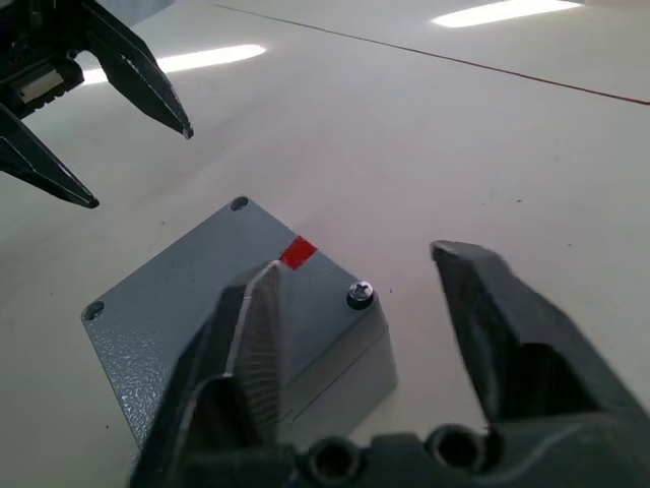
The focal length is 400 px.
**Question:** Distance from the surface at (115,39) to the surface at (383,390)?
**Answer:** 167 mm.

**Question:** is the surface at (379,383) further away than 110 mm from cam
Reply YES or NO.
**Answer:** YES.

**Question:** What distance is there between the surface at (379,383) and the silver screw at (358,295)?
**Answer:** 43 mm.

